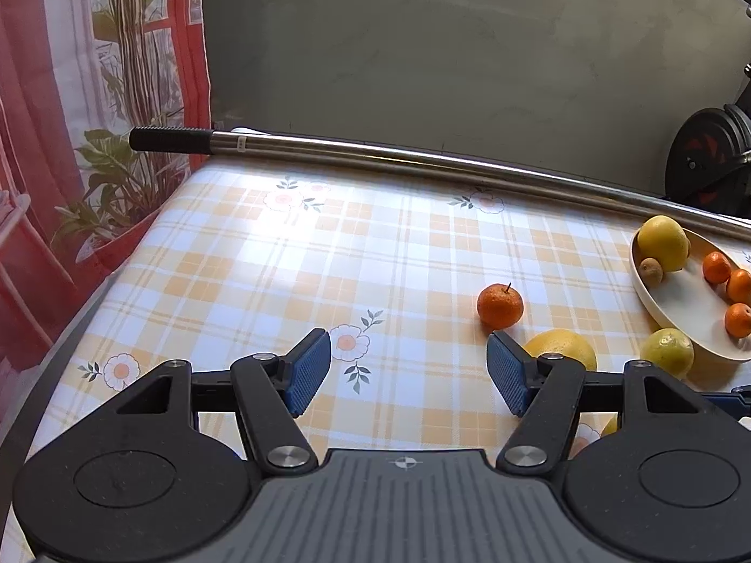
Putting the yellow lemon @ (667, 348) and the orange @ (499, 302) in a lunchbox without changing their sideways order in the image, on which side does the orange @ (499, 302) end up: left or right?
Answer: left
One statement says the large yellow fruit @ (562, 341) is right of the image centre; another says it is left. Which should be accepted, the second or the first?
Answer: the first
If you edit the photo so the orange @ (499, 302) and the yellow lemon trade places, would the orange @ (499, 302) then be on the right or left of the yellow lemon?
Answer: right
